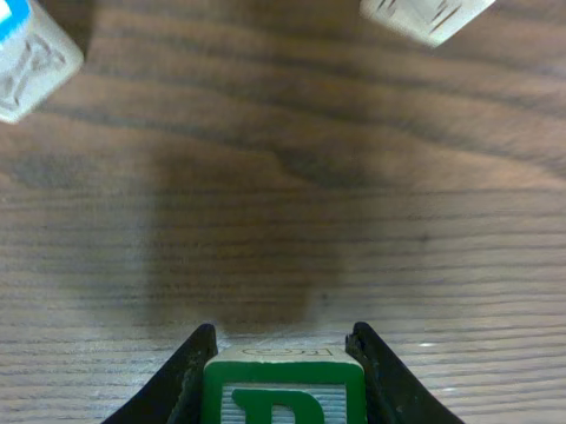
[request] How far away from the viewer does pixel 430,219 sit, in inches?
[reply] 5.0 inches
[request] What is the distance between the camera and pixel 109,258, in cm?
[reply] 11.5 centimeters
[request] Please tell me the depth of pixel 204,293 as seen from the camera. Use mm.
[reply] 119 millimeters
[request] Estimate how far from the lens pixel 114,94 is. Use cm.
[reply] 11.4 centimeters
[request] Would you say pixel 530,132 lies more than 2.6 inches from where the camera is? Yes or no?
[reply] yes
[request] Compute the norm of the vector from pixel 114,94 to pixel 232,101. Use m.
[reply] 0.035 meters
